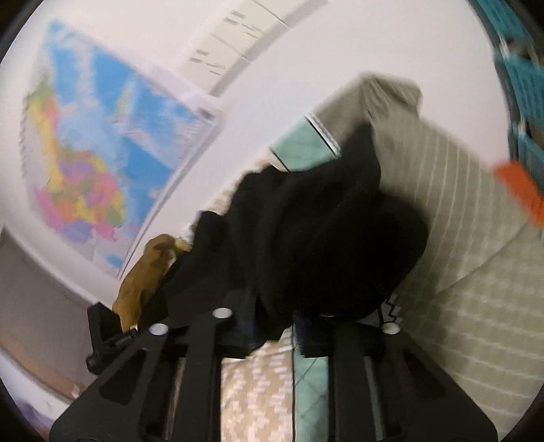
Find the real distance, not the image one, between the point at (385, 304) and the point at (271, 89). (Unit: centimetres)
33.4 cm

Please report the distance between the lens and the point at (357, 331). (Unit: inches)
2.5 in

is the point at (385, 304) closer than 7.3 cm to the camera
Nope

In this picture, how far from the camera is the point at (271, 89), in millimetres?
299 mm

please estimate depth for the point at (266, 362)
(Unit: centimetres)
17.0 cm

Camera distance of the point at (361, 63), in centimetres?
25.1 cm

